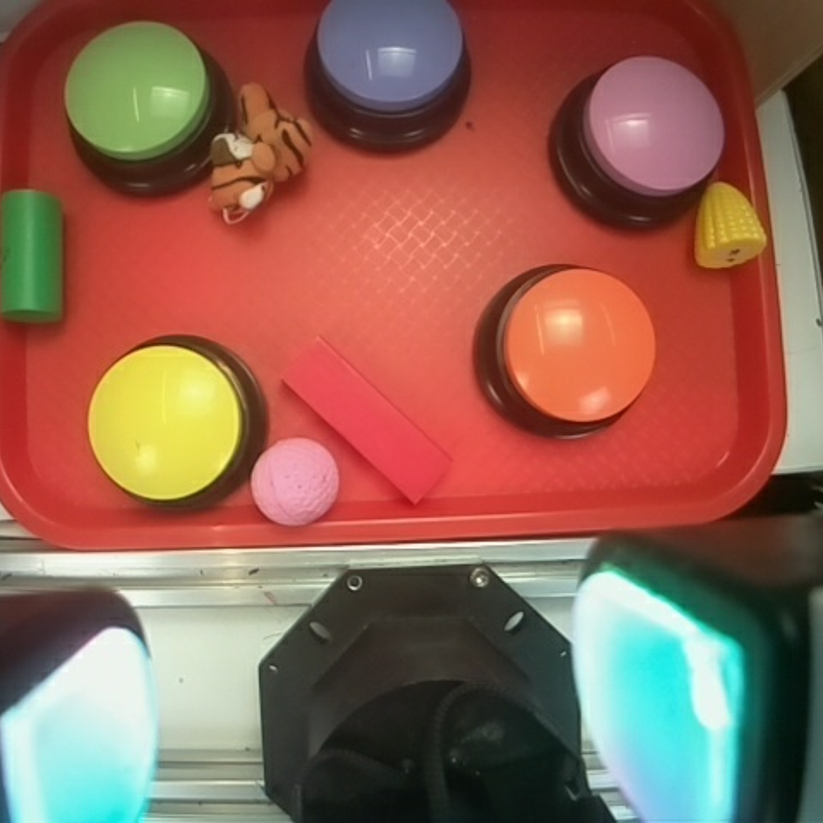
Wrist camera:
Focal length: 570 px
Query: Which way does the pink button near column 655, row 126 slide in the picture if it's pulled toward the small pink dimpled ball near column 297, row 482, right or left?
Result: left
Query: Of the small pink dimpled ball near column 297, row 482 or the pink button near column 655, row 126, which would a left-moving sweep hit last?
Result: the small pink dimpled ball
